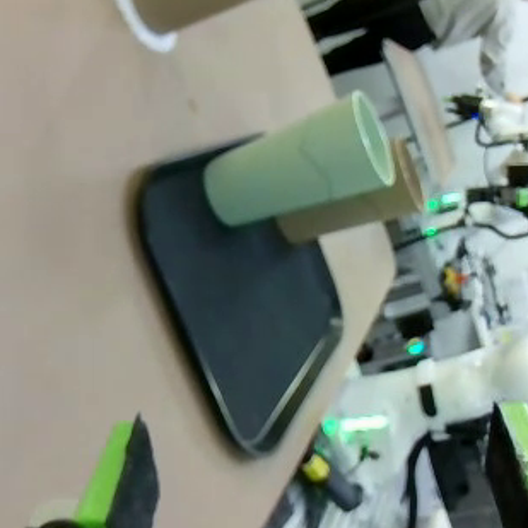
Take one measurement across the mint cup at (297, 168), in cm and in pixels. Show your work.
Physical size ≈ 7.0 cm
Endpoints: (280, 131), (314, 204)
Apparent size = √((314 − 280)² + (204 − 131)²) = 81 px
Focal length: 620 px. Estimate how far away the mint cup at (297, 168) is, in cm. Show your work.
Distance from the camera = focal length × physical size / apparent size = 620 × 7.0 / 81 = 53.6 cm
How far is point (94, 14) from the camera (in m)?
0.50
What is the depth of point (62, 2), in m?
0.46
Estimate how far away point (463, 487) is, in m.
2.43
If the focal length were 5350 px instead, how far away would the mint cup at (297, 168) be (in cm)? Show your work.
Distance from the camera = focal length × physical size / apparent size = 5350 × 7.0 / 81 = 462.3 cm
